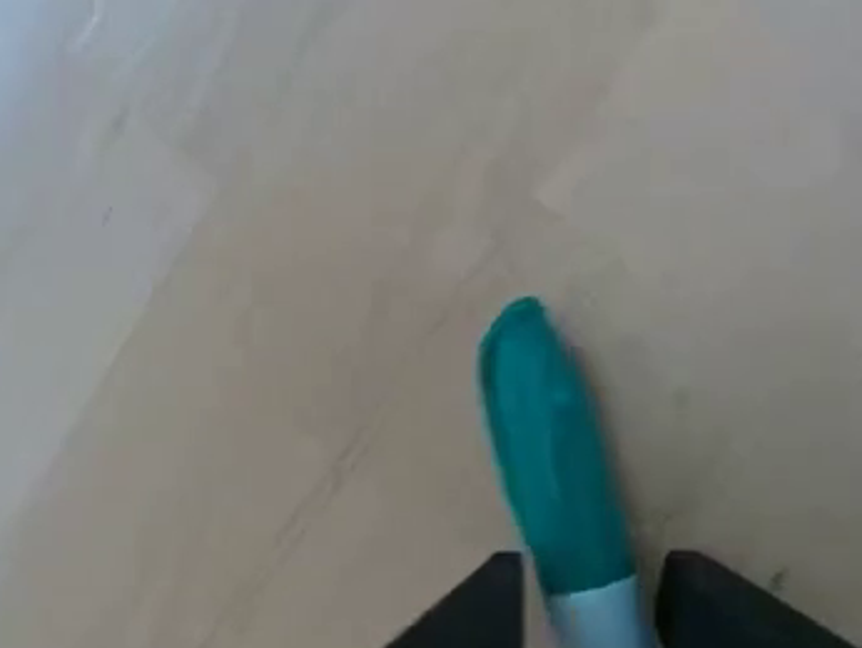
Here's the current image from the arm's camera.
Question: How far up or down in the gripper frame must the TCP shift to be aligned with the green-capped marker at pixel (554, 474)?
Answer: Up by 1.9 centimeters

Question: Exercise: find the lateral displacement from the fingertips to the green-capped marker at pixel (554, 474).
Answer: Left by 0.3 centimeters

